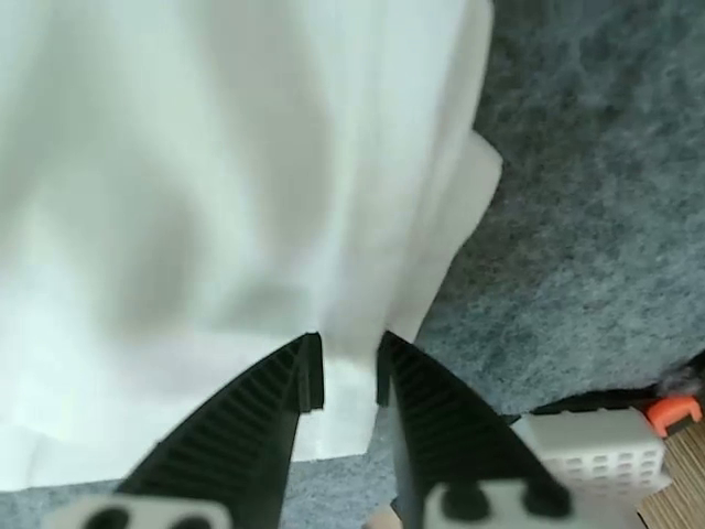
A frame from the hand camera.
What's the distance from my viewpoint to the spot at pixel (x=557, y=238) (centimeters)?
11.7 cm

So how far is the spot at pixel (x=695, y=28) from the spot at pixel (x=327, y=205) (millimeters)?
74 mm

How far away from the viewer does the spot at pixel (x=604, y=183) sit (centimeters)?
10.9 cm

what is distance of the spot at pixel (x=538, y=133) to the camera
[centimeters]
9.8 cm

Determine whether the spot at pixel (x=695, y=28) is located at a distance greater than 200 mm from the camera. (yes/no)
no

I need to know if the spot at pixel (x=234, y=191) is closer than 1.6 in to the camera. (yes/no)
no

